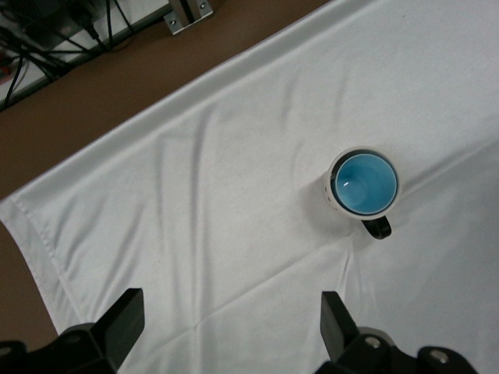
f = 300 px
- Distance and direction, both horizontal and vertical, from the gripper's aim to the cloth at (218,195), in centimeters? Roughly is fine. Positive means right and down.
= -4, -3
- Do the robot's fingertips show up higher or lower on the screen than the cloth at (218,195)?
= lower
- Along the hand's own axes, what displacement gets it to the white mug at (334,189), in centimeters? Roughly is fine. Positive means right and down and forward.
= +12, -4, +23
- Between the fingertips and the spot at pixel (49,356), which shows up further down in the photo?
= the spot at pixel (49,356)
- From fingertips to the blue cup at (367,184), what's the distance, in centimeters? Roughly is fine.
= 34
